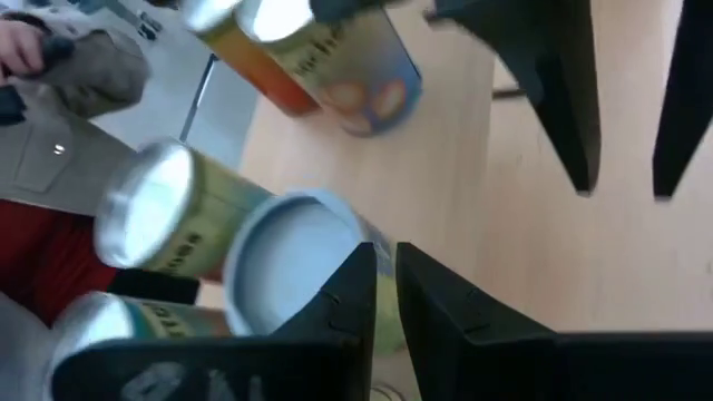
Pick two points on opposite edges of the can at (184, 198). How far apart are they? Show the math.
Physical size ≈ 5.7 cm
Opposite edges: (144, 269), (208, 157)
Size in pixels = sqrt((208 - 144)^2 + (269 - 157)^2) = 129 px
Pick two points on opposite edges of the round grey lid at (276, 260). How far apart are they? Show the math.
Physical size ≈ 6.0 cm
Opposite edges: (228, 316), (334, 196)
Size in pixels = sqrt((334 - 228)^2 + (316 - 196)^2) = 160 px
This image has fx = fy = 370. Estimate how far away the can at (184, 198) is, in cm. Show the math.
Distance from the camera = focal length * physical size / size in pixels = 370 * 5.7 / 129 = 16.3 cm
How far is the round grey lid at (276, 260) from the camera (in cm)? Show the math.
Distance from the camera = focal length * physical size / size in pixels = 370 * 6.0 / 160 = 13.9 cm
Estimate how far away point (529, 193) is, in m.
0.320
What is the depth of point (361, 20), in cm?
17.3
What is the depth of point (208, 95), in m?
2.105
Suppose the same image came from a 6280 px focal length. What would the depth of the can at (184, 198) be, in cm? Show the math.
Distance from the camera = focal length * physical size / size in pixels = 6280 * 5.7 / 129 = 277.5 cm
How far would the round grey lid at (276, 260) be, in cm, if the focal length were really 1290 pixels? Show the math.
Distance from the camera = focal length * physical size / size in pixels = 1290 * 6.0 / 160 = 48.4 cm
